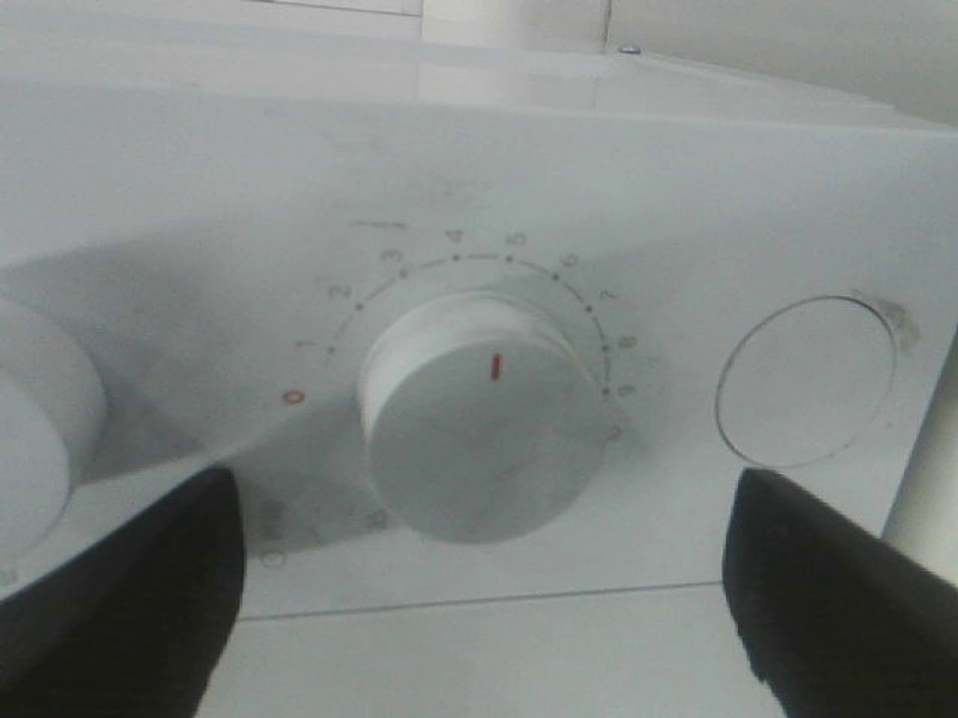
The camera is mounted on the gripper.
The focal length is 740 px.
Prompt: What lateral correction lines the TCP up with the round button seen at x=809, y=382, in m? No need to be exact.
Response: Right 0.06 meters.

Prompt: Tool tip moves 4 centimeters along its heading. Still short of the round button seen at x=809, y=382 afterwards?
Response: No.

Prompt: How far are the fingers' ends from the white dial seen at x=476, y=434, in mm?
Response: 20 millimeters.

